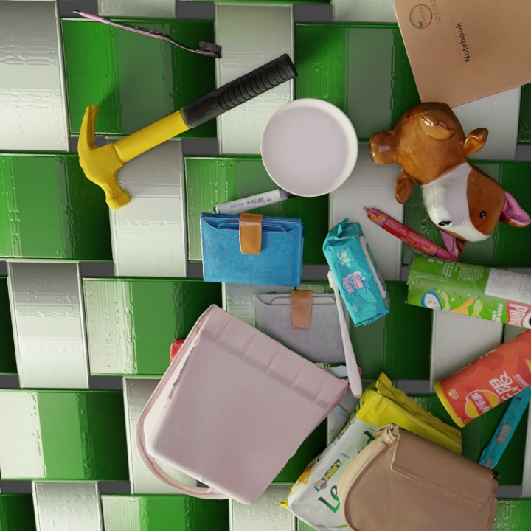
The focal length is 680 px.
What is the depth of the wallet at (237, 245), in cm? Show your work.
Opposite edges: (202, 249), (303, 249)
True span ≈ 13.2 cm
Span in pixels = 303 - 202 = 101 px
Depth = focal length · true span / span in pixels = 680 · 13.2 / 101 = 88.9 cm
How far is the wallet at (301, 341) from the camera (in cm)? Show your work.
Opposite edges: (254, 325), (339, 325)
True span ≈ 11.7 cm
Span in pixels = 339 - 254 = 85 px
Depth = focal length · true span / span in pixels = 680 · 11.7 / 85 = 93.6 cm
